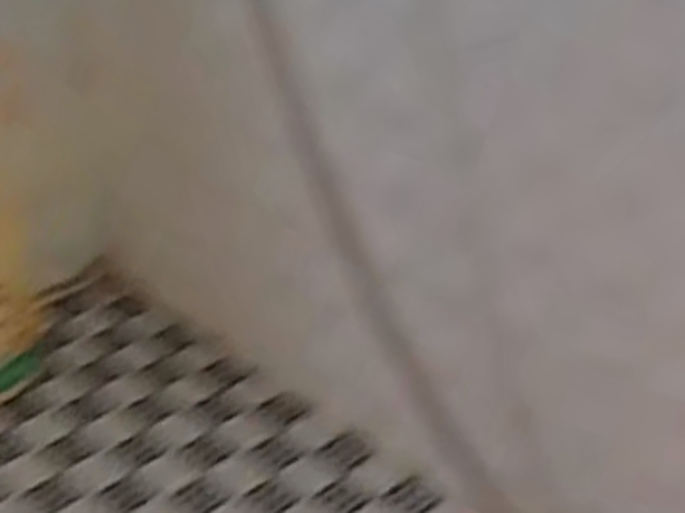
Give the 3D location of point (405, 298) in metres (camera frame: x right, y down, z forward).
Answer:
(0.043, 0.029, 0.753)

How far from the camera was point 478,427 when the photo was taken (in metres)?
0.717

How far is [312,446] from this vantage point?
0.877 meters

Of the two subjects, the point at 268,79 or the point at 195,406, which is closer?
the point at 268,79

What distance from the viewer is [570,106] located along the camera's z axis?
0.626 metres

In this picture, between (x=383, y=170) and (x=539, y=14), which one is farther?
(x=383, y=170)

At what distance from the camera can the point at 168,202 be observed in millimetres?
1093

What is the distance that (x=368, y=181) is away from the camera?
2.433 feet

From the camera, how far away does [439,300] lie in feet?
2.419

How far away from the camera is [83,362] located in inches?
39.66

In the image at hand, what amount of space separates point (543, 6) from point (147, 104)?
0.537 metres

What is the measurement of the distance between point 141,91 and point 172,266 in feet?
0.562

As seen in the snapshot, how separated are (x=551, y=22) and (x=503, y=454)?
0.916ft

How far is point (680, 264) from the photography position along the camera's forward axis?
0.601m

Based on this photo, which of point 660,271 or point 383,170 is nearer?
point 660,271

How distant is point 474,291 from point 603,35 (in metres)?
0.202

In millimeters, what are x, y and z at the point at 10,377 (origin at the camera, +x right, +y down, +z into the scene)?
(-271, 100, 924)

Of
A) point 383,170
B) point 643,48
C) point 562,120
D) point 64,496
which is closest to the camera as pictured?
point 643,48

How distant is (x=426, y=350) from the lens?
743 mm

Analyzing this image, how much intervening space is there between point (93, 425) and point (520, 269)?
1.290 feet

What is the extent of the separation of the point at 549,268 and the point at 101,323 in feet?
1.658

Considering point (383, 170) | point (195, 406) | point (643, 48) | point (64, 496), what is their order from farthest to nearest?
point (195, 406), point (64, 496), point (383, 170), point (643, 48)

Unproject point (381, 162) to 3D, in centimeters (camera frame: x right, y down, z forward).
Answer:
(2.7, -6.3, 73.1)
